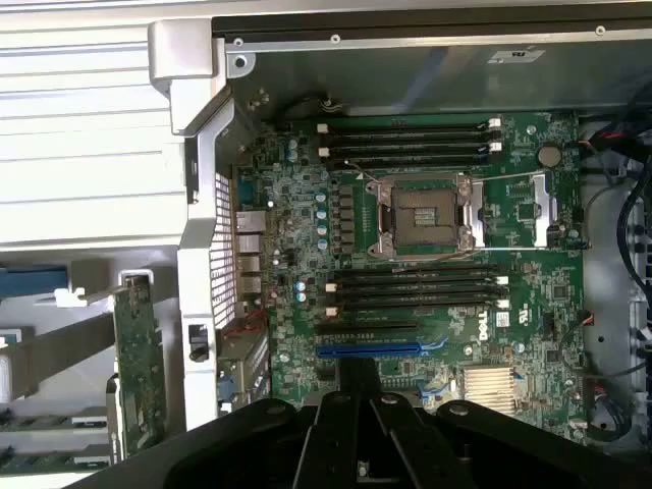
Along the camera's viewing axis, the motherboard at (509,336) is 0.36 m out.
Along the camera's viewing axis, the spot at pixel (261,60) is 0.24 m out.
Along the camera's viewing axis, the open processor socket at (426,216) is 0.35 m out.
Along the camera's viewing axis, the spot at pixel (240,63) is 0.21 m out.
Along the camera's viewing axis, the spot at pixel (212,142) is 0.22 m out.
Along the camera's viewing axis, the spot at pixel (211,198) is 0.22 m out.
